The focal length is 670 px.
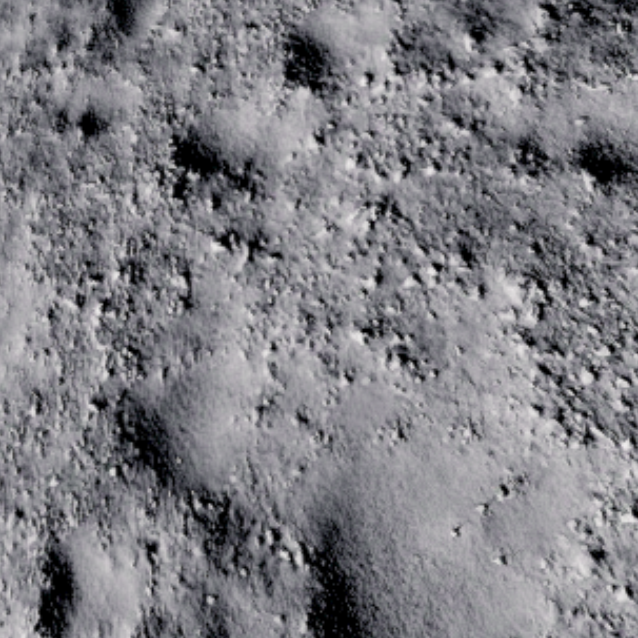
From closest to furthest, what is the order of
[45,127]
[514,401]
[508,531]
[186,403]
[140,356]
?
[508,531]
[514,401]
[186,403]
[140,356]
[45,127]

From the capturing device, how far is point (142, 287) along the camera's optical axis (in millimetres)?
4822

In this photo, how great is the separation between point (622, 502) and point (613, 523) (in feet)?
0.34

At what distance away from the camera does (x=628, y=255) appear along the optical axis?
12.0ft

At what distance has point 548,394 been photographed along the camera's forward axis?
3489 mm

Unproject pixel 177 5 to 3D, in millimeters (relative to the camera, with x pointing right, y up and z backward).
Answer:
(-1275, 2724, -5994)

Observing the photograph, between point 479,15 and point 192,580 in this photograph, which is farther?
point 479,15

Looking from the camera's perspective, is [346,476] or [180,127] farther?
[180,127]

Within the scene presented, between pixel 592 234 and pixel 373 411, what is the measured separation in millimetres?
1446

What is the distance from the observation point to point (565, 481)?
130 inches

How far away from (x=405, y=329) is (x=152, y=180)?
98.4 inches

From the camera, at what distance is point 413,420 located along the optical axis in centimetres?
368

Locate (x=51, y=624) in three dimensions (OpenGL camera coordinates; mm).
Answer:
(-1704, -1947, -3961)

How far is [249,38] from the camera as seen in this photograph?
17.8ft

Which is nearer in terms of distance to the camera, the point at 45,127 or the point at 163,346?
the point at 163,346

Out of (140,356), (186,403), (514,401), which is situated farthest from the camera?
(140,356)

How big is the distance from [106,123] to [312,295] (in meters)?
2.81

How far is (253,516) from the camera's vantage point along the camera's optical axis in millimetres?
3776

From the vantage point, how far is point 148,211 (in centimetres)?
511

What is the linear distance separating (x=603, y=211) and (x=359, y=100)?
5.87 ft

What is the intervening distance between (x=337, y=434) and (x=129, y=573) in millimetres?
1553

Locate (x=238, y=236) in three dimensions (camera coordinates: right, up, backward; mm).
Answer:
(-578, 550, -4658)

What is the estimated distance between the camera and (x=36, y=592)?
410cm
